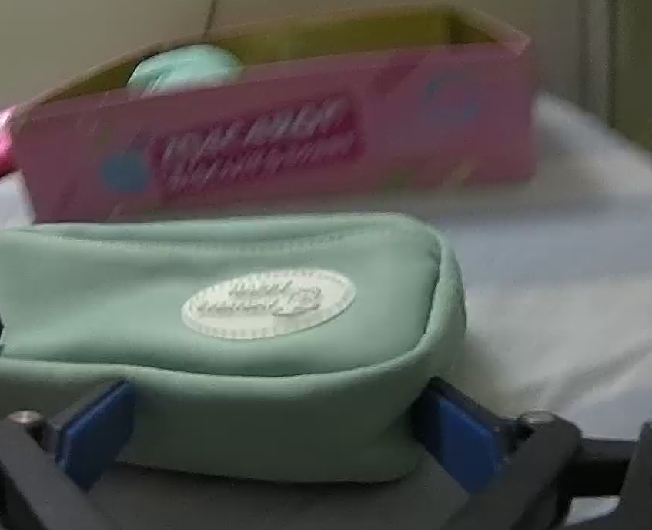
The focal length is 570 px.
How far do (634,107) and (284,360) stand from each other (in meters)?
0.528

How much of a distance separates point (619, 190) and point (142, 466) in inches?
9.97

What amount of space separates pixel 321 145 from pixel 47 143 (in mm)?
152

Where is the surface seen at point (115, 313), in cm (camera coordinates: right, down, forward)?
(-6.0, 1.4, 15.6)

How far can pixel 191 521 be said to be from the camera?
0.453 feet

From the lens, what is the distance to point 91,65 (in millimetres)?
571

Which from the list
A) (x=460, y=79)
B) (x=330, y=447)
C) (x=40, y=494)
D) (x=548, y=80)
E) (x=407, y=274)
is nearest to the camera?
(x=40, y=494)

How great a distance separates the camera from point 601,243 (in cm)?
23.1

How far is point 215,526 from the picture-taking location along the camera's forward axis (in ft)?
0.449

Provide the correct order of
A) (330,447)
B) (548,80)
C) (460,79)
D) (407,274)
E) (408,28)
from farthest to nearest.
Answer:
(548,80) > (408,28) > (460,79) > (407,274) > (330,447)

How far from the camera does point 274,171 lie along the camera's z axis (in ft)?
0.954

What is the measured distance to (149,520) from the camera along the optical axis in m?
0.139

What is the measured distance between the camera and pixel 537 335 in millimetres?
189

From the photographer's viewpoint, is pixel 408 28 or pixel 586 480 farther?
pixel 408 28

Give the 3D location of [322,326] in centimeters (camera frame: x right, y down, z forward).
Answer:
(-0.1, 1.4, 13.5)

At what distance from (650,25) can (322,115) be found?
1.226 feet

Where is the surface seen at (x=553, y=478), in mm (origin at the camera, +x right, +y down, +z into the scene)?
(34, 31, 77)

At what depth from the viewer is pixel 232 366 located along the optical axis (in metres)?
0.131

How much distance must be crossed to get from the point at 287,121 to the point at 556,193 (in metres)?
0.140

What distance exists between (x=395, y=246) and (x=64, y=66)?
0.557 metres

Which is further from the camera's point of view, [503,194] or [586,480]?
[503,194]

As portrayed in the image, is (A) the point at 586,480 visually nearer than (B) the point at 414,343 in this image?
Yes

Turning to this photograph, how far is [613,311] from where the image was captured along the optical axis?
0.192 metres
